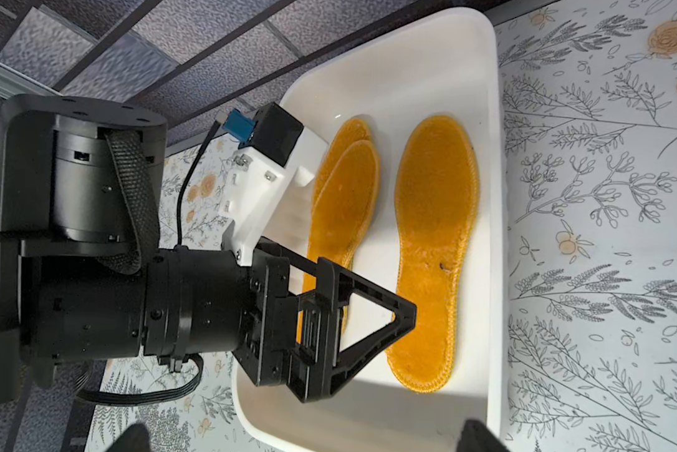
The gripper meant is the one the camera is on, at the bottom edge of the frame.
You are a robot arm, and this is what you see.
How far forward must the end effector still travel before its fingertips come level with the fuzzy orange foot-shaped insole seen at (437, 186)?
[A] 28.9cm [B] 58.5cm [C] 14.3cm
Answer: [A]
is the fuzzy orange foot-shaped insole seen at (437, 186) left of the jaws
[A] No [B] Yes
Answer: [A]
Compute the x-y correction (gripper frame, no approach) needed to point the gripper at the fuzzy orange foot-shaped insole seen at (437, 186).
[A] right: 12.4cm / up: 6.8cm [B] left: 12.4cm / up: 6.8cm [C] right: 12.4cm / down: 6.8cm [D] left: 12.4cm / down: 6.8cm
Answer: [C]
